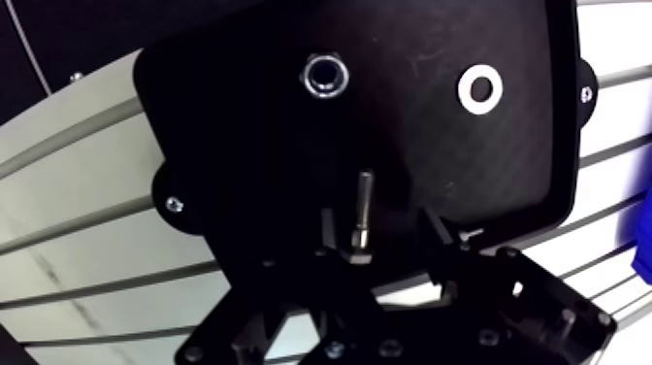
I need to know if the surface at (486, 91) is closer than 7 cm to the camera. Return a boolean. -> false
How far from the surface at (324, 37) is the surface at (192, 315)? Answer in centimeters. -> 18.7 cm or so.
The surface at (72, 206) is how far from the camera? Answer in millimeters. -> It's 183 mm away.
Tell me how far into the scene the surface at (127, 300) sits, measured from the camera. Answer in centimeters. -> It's roughly 22.0 cm from the lens.
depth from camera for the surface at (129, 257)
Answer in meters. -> That's 0.202 m.
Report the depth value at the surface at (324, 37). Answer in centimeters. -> Somewhere near 14.5 cm.
